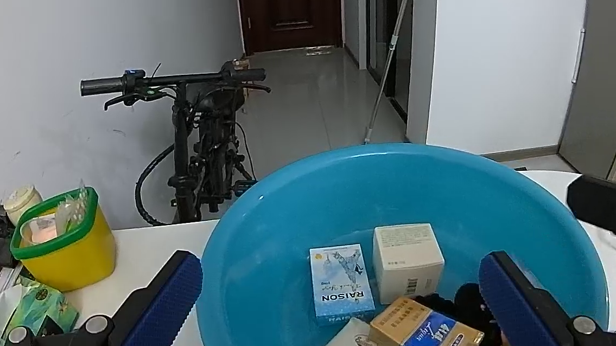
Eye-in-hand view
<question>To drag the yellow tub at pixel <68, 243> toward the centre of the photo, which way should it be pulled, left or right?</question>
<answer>right</answer>
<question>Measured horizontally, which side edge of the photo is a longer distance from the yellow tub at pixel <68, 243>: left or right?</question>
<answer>right</answer>
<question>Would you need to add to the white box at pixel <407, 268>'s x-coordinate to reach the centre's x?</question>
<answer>no</answer>
